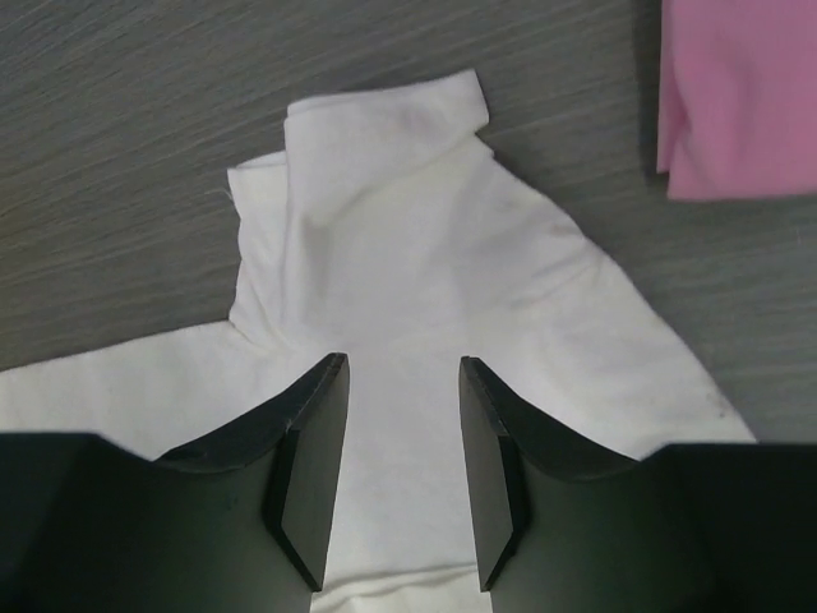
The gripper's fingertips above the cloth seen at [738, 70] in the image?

no

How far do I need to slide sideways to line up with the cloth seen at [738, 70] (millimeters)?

right 110

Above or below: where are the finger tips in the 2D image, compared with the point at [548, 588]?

above

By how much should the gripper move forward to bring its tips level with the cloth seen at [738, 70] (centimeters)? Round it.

8

